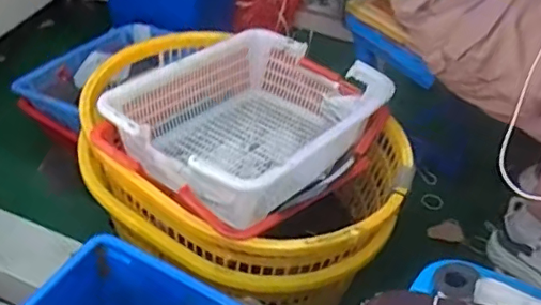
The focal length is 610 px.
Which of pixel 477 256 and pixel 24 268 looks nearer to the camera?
pixel 24 268

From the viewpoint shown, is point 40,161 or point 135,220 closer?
point 135,220

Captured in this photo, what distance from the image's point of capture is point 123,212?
40.53 inches

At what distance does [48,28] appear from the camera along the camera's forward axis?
5.873 feet

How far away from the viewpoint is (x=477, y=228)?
1382mm

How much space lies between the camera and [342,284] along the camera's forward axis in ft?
3.59

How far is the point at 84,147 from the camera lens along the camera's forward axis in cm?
104.6

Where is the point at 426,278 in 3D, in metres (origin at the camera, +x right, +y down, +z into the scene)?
(0.205, 0.166, 0.803)

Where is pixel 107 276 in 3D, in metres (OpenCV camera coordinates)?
(-0.217, 0.165, 0.801)

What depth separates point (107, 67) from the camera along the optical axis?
113.3 cm

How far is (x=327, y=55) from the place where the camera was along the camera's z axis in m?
1.94

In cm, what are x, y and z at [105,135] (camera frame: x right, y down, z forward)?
(-27.7, -2.9, 101.3)

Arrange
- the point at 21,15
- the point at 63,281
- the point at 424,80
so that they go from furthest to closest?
the point at 21,15
the point at 424,80
the point at 63,281

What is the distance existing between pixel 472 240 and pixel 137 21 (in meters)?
1.02

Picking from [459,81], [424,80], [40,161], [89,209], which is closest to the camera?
[459,81]

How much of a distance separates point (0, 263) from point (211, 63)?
1.832 feet

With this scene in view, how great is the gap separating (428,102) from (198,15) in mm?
632

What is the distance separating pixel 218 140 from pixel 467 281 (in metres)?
0.52

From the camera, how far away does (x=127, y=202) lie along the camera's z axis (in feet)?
3.35

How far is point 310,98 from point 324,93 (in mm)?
36

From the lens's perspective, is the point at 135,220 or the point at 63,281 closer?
the point at 63,281

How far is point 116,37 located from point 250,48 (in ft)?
1.74

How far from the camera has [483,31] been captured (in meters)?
0.95
